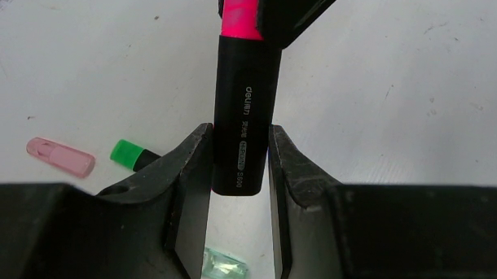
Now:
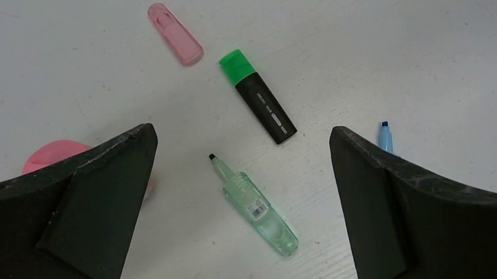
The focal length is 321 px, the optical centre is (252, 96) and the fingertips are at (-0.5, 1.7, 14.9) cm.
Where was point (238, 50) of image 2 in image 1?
[121, 139]
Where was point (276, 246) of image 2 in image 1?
out of view
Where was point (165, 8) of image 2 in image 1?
[42, 139]
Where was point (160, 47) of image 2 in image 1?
[54, 173]
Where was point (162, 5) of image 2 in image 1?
[38, 138]
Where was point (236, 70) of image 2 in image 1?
[128, 156]
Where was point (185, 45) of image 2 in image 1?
[74, 161]
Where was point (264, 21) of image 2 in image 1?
[133, 104]
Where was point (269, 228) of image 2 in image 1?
[217, 270]
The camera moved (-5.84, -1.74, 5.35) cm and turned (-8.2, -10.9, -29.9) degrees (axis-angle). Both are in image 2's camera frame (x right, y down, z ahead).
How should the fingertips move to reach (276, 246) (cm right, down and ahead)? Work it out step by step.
Match in image 1: out of view, so can't triangulate
Depth by eye ≈ 28.1 cm
Right of the camera = (x - centre x) * depth / focal length = (276 - 252) * 28.1 / 321 = 2.1 cm
Down from the camera = (y - centre y) * depth / focal length = (246 - 96) * 28.1 / 321 = 13.1 cm
From the fingertips = (right, down, depth) - fingertips = (2.1, 13.1, 28.1) - (-0.5, 1.7, 14.9) = (2.6, 11.4, 13.2) cm
Between the fingers? no
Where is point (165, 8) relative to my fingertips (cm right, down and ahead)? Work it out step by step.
Match in image 1: (42, 139)
Lens distortion: small, but the shift is too small to rely on once the turn is undone
Depth by eye ≈ 35.6 cm
Right of the camera = (x - centre x) * depth / focal length = (165 - 252) * 35.6 / 321 = -9.6 cm
Down from the camera = (y - centre y) * depth / focal length = (8 - 96) * 35.6 / 321 = -9.8 cm
From the fingertips = (right, down, depth) - fingertips = (-9.6, -9.8, 35.6) - (-0.5, 1.7, 14.9) = (-9.1, -11.5, 20.7) cm
Between the fingers? no
